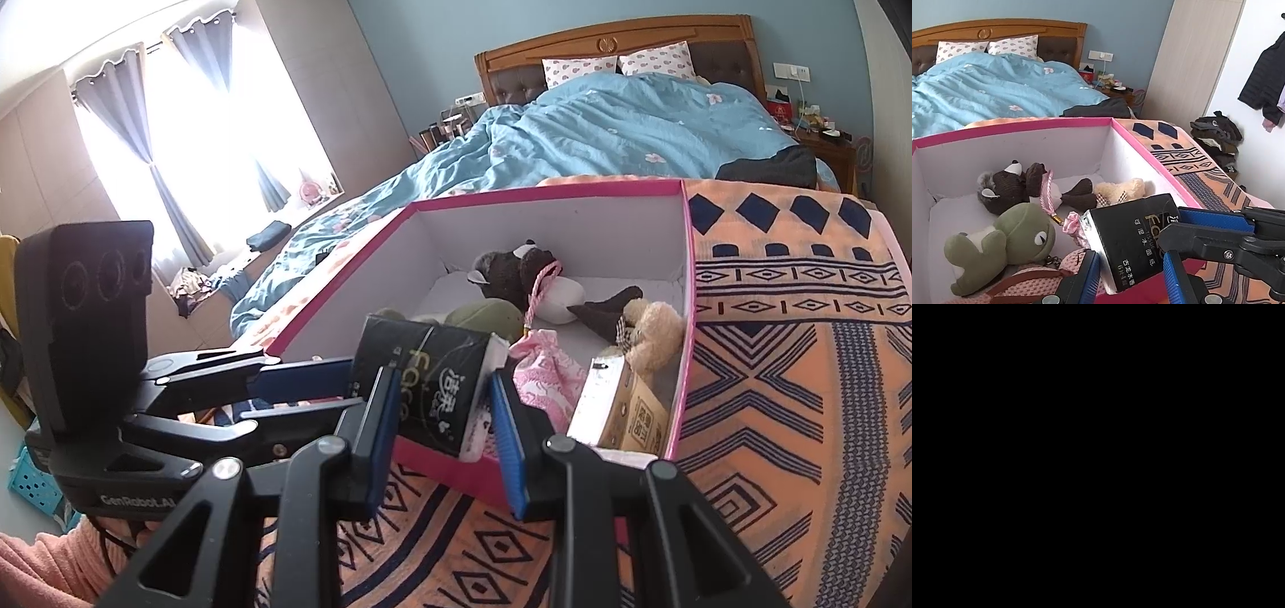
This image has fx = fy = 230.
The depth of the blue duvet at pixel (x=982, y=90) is 103cm.
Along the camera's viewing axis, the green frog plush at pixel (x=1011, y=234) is 20cm out.
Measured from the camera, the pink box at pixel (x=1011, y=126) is 28cm away.
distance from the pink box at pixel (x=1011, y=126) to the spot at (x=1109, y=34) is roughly 204cm
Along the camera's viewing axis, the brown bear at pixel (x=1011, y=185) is 26cm out.
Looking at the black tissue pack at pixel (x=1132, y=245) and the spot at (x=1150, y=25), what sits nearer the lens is the black tissue pack at pixel (x=1132, y=245).
